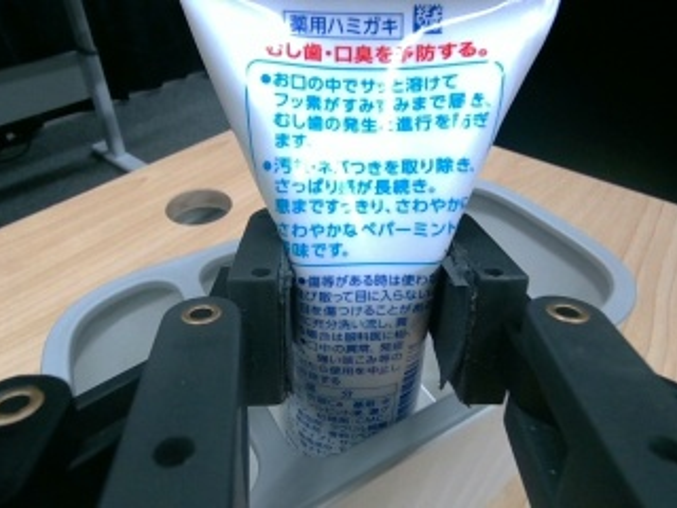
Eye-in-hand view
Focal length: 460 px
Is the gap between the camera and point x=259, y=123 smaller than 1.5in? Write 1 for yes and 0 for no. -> 0
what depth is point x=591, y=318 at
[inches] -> 3.0in
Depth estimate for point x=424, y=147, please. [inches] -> 3.3in
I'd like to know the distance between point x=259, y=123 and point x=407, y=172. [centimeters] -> 2.8cm
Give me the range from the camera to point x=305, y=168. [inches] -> 3.3in
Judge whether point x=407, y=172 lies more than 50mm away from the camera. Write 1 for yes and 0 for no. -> 1
